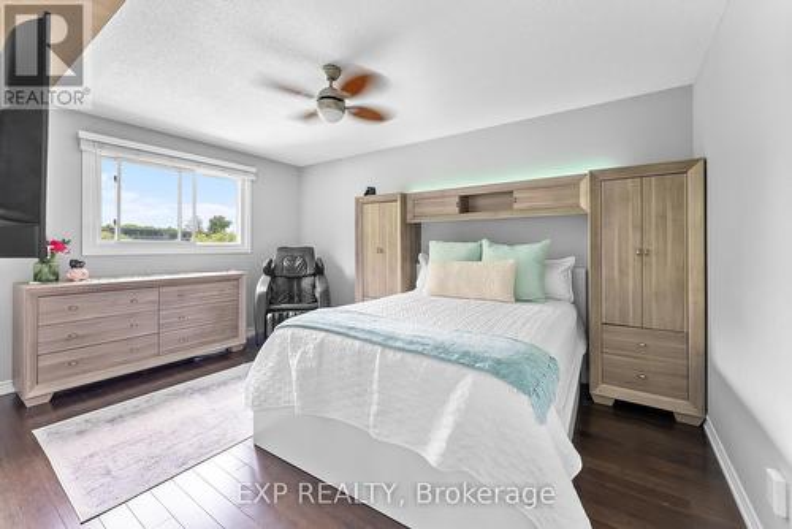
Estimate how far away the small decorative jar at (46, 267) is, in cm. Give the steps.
Endpoints: (32, 270), (60, 269)
True size ≈ 22.2 cm
Size in pixels = √((60 − 32)² + (270 − 269)²) = 28 px
Focal length ≈ 340 px
Distance from the camera = focal length × true size ÷ size in pixels = 340 × 22.2 ÷ 28 = 269.6 cm
